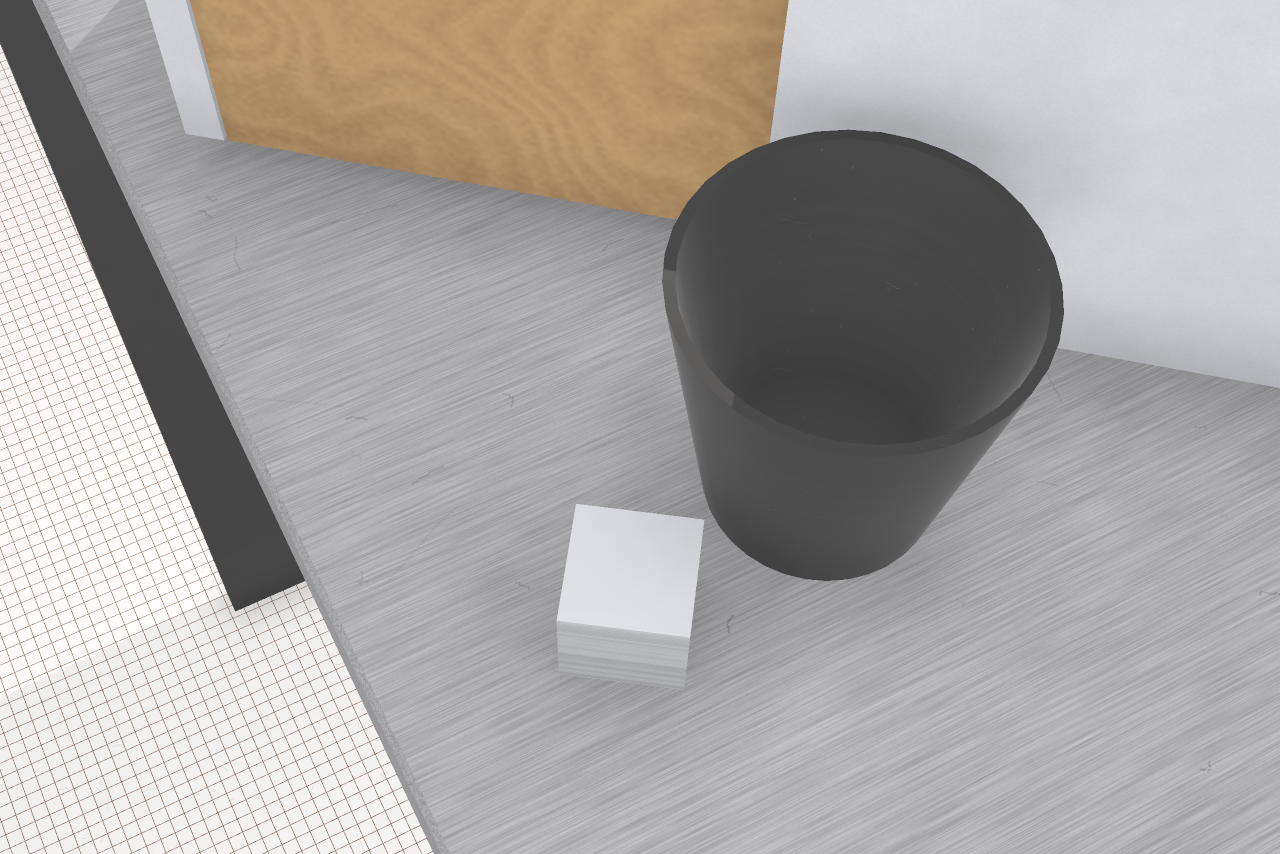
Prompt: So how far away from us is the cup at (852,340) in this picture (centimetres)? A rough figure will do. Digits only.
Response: 47

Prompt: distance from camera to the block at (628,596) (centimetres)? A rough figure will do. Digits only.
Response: 41

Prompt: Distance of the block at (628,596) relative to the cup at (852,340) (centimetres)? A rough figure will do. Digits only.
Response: 10

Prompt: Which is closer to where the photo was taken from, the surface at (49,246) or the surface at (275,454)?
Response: surface at (275,454)

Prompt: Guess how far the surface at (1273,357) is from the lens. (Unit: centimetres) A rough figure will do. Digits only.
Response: 48

